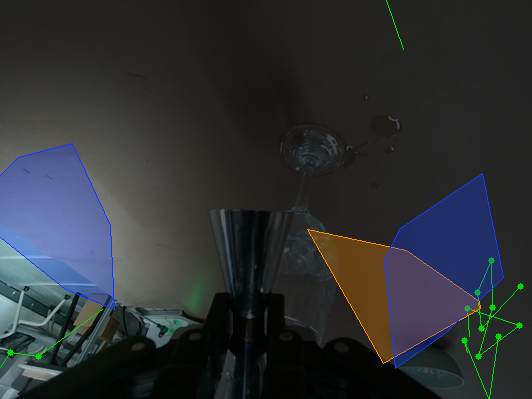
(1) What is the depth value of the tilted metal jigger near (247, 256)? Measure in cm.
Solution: 13.6
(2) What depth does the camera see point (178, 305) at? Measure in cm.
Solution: 79.4
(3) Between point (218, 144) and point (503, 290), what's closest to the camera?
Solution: point (218, 144)
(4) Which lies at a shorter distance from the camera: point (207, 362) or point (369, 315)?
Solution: point (207, 362)
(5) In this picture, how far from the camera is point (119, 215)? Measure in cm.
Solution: 52.6
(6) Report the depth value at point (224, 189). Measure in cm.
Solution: 42.4
